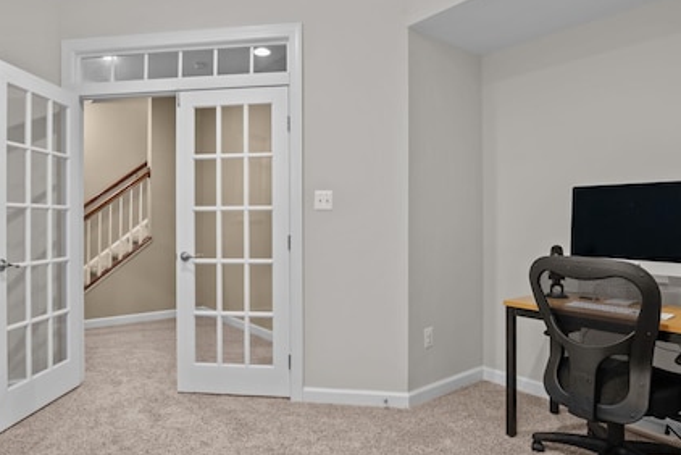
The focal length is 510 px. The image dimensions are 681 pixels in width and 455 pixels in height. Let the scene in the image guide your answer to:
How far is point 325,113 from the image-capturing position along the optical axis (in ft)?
9.92

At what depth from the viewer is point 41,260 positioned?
2814mm

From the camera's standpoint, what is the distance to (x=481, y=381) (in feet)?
11.6

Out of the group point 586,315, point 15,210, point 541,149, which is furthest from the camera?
point 541,149

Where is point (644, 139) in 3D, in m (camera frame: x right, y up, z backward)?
(1.58, 0.46, -2.83)

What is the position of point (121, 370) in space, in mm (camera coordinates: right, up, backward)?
(-1575, -1027, -3556)

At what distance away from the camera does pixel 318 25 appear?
3.02 m

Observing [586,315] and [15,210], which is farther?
[15,210]

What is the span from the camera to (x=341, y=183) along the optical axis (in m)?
3.03

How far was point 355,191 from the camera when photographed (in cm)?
302

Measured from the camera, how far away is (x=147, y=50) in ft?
10.2

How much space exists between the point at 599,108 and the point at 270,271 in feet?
6.86

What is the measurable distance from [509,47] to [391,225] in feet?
4.69

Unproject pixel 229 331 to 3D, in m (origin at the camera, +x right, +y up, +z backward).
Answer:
(-0.69, -0.65, -3.13)

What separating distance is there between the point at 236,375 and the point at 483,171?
2.08 m

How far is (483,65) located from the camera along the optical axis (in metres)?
3.53

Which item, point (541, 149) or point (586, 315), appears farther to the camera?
point (541, 149)

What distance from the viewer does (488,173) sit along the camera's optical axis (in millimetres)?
3514

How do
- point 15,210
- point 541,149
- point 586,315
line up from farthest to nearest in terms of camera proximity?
point 541,149
point 15,210
point 586,315

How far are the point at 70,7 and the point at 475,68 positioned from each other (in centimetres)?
266

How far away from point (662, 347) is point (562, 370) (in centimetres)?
83

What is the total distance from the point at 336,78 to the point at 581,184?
5.05 feet

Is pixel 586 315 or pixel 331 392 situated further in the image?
pixel 331 392
